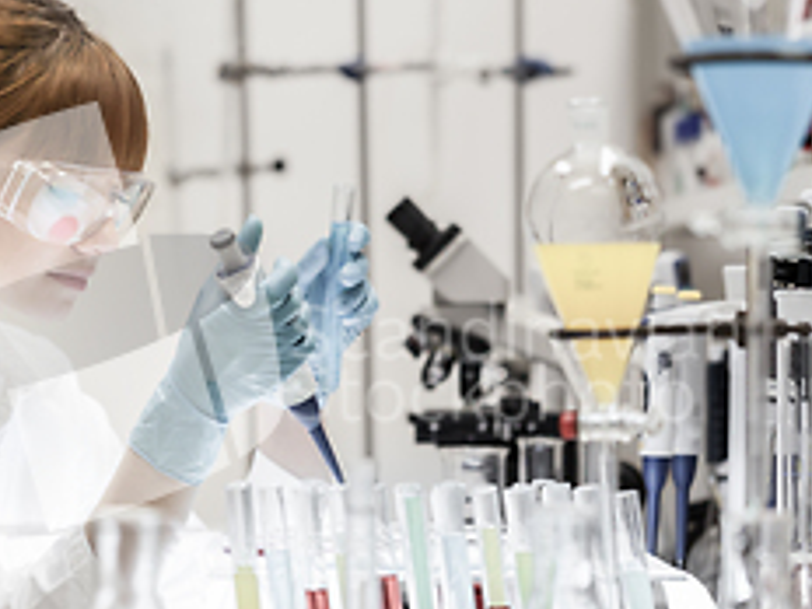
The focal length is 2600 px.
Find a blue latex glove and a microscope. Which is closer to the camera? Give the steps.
Blue latex glove: pixel (225, 369), depth ≈ 165.0 cm
Microscope: pixel (477, 365), depth ≈ 246.6 cm
Comparison: 165.0 < 246.6
Answer: blue latex glove
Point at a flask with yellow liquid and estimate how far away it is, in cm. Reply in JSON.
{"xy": [600, 295], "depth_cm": 153.7}
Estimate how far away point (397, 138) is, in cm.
316.8
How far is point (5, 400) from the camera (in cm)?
201.0
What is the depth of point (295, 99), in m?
3.071
